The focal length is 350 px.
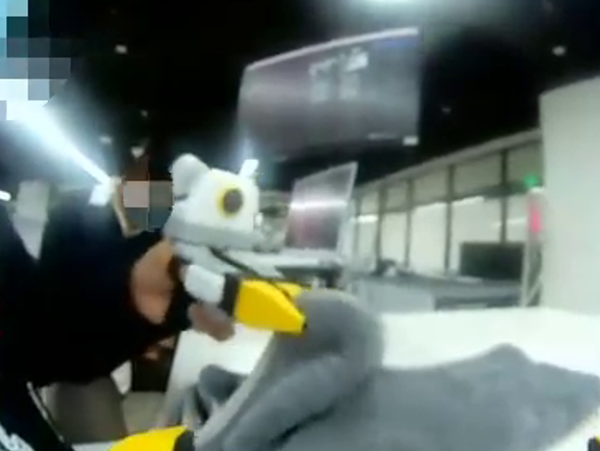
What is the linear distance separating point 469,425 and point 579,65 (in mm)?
3343

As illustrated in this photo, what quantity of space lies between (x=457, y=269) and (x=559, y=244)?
6.215ft

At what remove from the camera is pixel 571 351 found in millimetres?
425

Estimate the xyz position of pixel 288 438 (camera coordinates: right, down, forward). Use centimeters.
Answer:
(-1.2, 11.9, 17.3)

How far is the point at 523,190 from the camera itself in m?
3.443

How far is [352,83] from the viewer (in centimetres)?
89.2

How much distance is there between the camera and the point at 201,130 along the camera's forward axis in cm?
437.6

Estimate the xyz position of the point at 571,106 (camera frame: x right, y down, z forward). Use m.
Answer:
(2.309, -1.207, 2.310)

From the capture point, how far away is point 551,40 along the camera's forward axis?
201.5cm

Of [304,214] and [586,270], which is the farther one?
[586,270]

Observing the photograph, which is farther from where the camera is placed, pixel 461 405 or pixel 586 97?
pixel 586 97

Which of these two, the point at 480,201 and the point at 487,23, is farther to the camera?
the point at 480,201

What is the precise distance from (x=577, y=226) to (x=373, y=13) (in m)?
2.394

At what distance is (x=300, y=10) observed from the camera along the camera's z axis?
243.1 cm

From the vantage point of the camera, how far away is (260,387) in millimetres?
183

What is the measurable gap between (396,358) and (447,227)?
4.464 m

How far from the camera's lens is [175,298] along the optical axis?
11.98 inches

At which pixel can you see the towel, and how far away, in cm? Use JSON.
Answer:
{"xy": [408, 422], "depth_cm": 19.5}
